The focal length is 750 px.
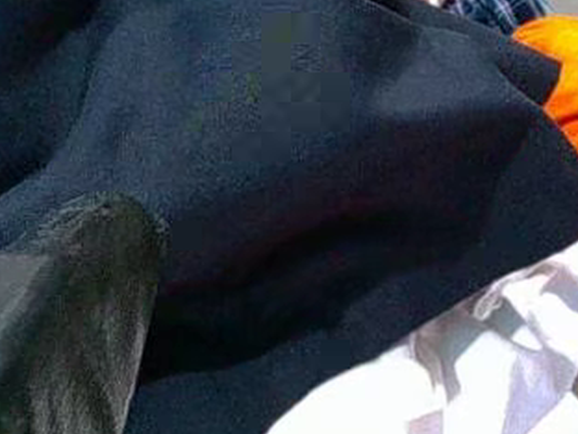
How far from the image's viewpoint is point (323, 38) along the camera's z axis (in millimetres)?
222

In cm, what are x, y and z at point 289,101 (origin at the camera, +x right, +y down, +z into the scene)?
(0.1, -3.3, 21.7)

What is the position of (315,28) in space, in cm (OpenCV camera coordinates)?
(0.8, -5.6, 22.3)

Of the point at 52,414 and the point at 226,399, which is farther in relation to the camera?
the point at 226,399

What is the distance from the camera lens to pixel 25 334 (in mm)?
69

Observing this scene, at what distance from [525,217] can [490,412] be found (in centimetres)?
6.3

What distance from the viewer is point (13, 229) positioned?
0.219 metres

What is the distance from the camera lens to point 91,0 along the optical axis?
25.1cm

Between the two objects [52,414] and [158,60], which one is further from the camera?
[158,60]

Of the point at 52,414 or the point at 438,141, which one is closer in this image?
the point at 52,414

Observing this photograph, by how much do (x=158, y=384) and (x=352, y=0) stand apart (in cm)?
13.2

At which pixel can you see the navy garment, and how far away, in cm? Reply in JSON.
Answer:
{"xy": [252, 91], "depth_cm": 21.9}

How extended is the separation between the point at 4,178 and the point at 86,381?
16.0cm

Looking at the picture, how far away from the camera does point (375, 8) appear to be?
0.225 m

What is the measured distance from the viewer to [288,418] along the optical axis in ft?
0.743

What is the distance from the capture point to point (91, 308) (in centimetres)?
8.3

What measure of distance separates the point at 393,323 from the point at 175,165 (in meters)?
0.081

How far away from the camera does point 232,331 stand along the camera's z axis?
0.755ft
